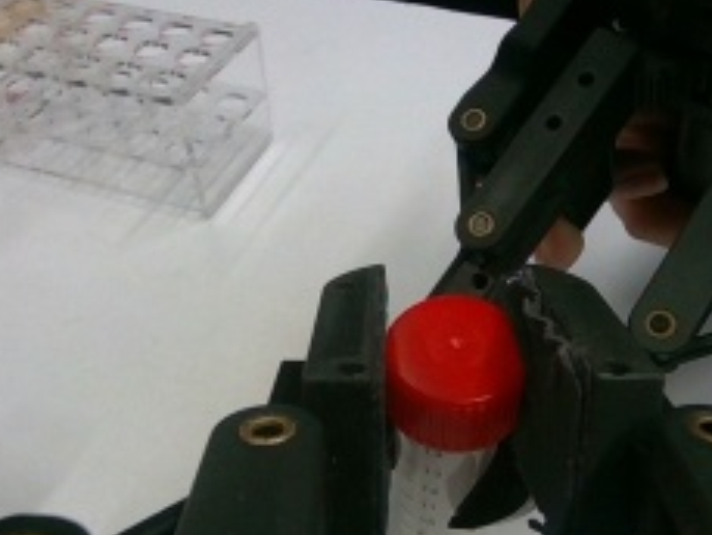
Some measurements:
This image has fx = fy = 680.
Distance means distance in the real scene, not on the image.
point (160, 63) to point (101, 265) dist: 0.104 metres
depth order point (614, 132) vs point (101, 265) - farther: point (101, 265)
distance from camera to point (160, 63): 0.344 metres
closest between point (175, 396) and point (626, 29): point (626, 29)
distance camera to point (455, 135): 0.138 metres
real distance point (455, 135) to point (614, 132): 0.036 metres
